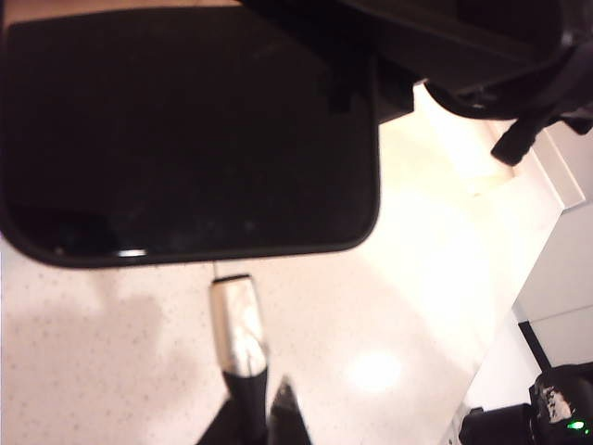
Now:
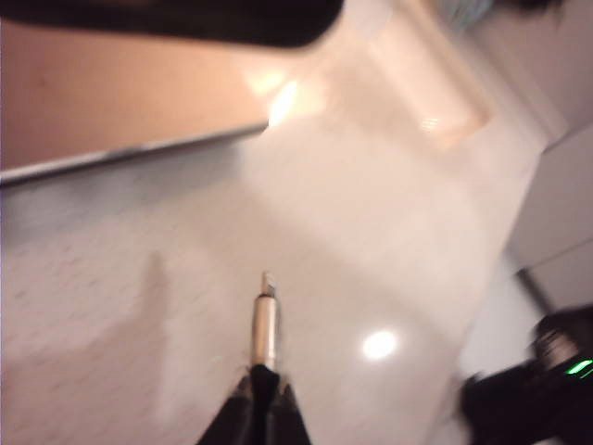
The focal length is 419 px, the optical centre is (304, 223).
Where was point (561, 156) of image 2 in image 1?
[577, 216]
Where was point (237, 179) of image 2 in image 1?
hidden
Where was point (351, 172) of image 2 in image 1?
[396, 206]
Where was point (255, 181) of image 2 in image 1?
hidden
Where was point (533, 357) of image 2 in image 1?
[532, 402]
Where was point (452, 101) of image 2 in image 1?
[486, 150]
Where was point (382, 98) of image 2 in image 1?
[426, 141]
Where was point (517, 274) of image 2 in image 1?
[516, 325]
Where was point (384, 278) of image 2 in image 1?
[414, 306]
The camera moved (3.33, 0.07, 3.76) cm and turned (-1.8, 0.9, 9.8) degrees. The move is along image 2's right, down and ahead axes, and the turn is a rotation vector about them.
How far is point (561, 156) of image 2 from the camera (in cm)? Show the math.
In image 1: (577, 216)
Lens distortion: small
Without the rotation = (577, 216) rotated by (1.8, -0.9, -9.8) degrees = (562, 158)
Parallax in y = 158 − 156 = 2 px, too small to triangulate
Depth ≈ 200.5 cm
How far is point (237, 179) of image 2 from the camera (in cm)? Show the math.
In image 1: hidden, so can't triangulate
Depth ≈ 24.2 cm
